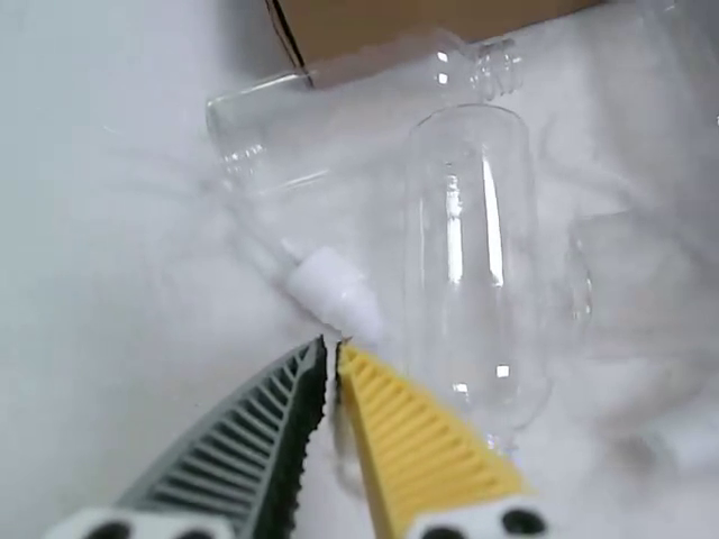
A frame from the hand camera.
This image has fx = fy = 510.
> Could you tell me how far apart the bottle at 476,258 and the point at 44,344 really are?
approx. 179mm
> Find the distance between the point at 20,24 and the point at 317,490.
approx. 325mm
> the camera and the bottle at 476,258 less than 300mm apart? Answer yes or no.
yes
